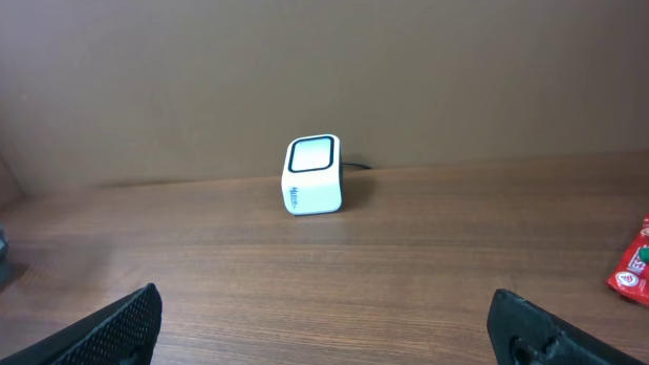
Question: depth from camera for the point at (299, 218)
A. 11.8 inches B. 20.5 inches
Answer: B

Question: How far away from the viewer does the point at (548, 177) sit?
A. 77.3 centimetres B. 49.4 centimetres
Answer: B

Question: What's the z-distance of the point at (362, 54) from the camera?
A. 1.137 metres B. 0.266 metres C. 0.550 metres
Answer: C

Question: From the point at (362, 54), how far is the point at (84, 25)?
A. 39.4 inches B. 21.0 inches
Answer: B

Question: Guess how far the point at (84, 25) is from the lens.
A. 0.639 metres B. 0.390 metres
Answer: A

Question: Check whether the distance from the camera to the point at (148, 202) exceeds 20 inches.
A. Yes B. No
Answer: A

